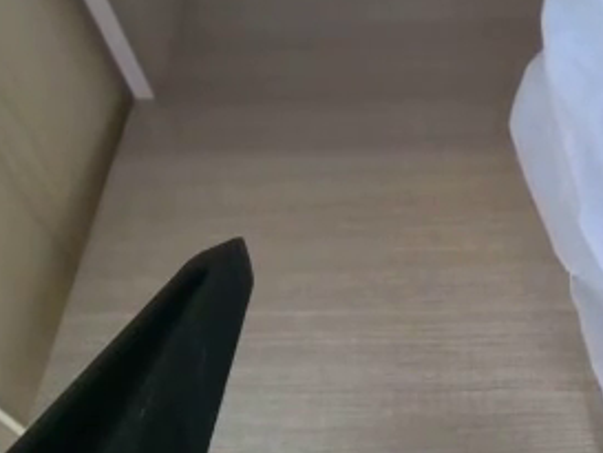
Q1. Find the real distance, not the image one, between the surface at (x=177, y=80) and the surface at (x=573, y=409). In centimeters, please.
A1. 39.9 centimeters.

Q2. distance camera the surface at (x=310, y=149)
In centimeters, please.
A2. 54.5 centimeters.

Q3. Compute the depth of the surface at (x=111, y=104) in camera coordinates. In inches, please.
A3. 23.4 inches.

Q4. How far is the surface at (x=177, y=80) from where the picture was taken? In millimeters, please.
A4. 615 millimeters.

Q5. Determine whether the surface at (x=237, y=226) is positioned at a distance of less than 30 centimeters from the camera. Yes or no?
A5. No.

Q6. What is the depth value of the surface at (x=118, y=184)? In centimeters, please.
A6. 55.4 centimeters.

